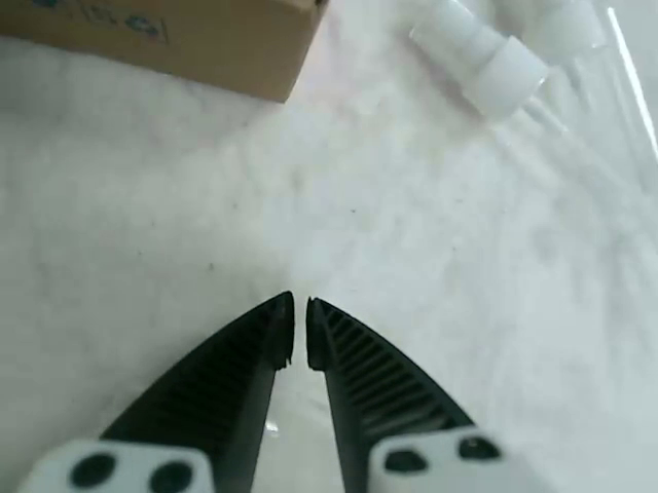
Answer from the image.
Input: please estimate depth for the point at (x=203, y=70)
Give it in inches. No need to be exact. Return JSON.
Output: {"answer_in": 6}
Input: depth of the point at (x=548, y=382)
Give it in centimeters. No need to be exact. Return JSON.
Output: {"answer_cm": 17}
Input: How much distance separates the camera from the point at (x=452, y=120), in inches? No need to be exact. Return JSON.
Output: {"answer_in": 7}
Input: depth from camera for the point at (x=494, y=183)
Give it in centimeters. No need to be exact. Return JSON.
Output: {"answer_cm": 17}
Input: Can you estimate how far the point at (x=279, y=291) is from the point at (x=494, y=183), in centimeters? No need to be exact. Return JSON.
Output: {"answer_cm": 9}
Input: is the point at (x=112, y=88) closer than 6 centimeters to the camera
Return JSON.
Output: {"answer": false}
